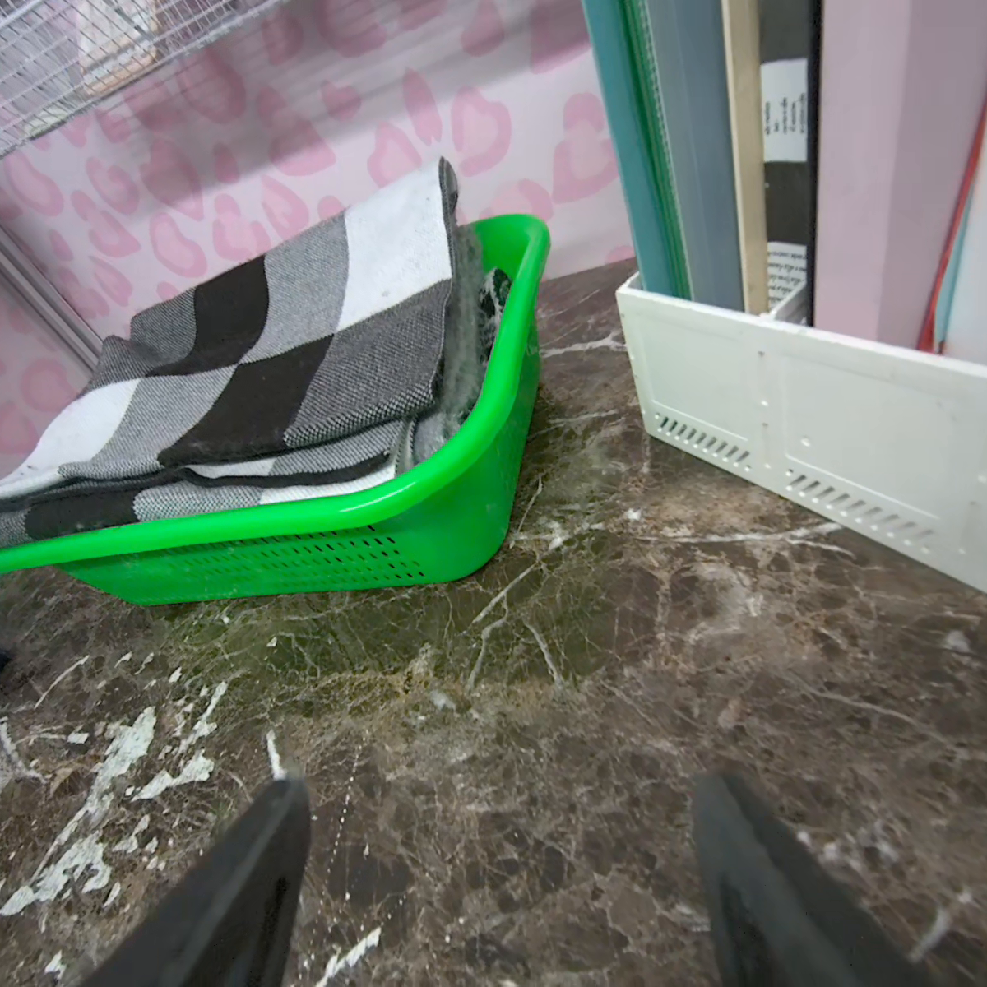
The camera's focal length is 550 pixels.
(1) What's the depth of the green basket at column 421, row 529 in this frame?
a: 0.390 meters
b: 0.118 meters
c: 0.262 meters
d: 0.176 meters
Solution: c
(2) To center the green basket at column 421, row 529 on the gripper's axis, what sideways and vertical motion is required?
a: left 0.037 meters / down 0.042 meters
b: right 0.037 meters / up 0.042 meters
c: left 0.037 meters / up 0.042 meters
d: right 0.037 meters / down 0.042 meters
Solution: a
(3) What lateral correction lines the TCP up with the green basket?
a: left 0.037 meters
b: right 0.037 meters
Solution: a
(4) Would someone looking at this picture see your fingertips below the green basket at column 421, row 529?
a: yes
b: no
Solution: a
